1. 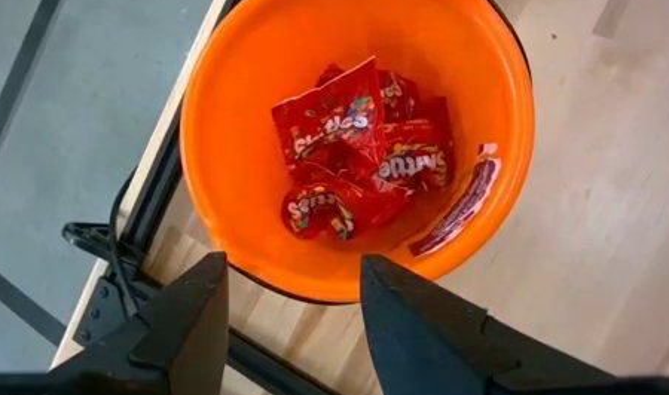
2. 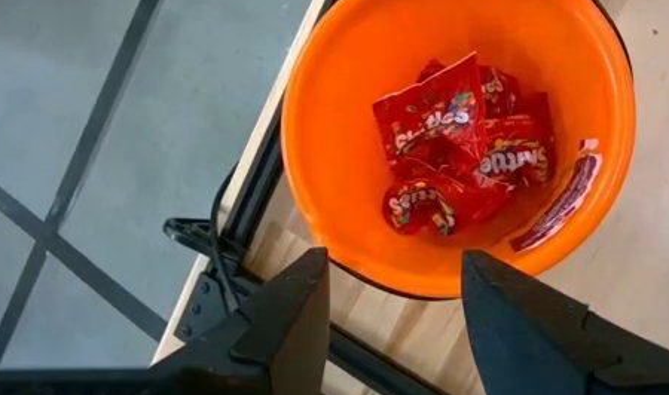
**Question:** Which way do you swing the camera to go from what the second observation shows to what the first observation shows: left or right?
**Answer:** Right.

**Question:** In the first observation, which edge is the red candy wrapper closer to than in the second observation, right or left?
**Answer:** Left.

